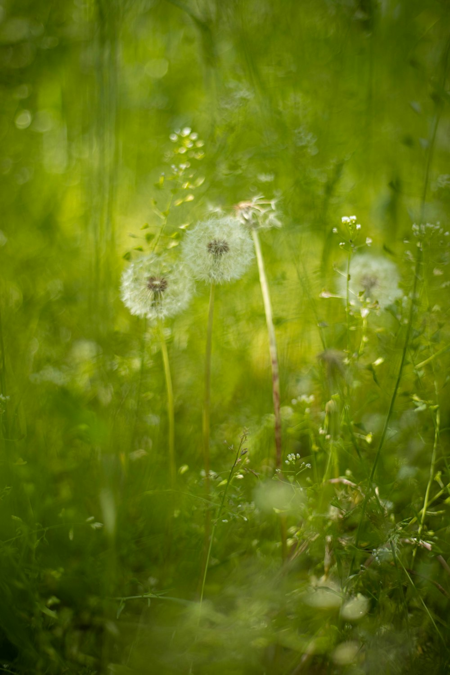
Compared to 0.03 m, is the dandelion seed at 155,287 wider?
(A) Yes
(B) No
A

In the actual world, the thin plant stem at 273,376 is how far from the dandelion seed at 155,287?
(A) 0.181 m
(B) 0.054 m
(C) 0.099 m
C

